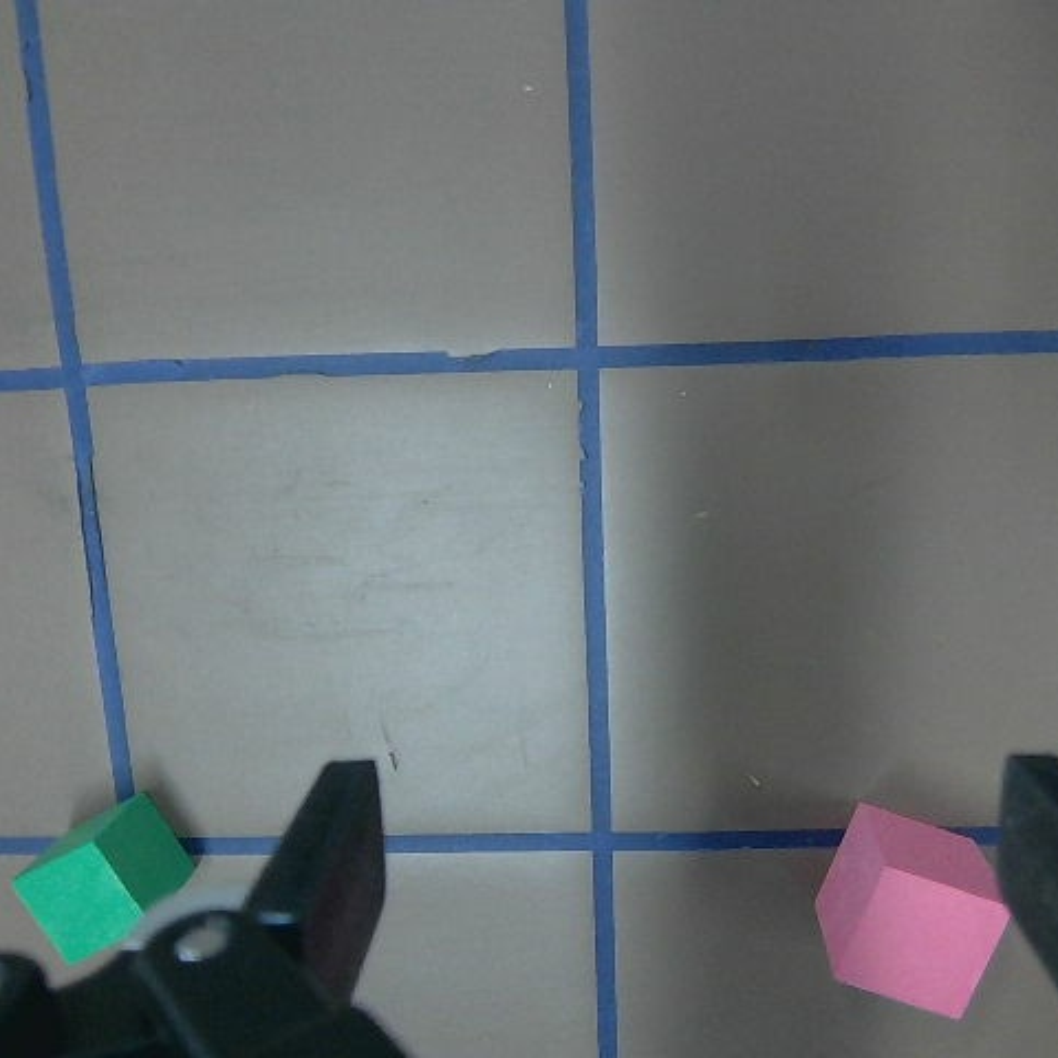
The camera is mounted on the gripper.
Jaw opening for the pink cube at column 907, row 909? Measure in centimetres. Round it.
9 cm.
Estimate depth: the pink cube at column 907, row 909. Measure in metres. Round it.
0.44 m.
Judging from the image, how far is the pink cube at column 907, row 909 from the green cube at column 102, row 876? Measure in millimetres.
360 mm.
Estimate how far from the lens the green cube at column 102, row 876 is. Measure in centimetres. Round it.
47 cm.
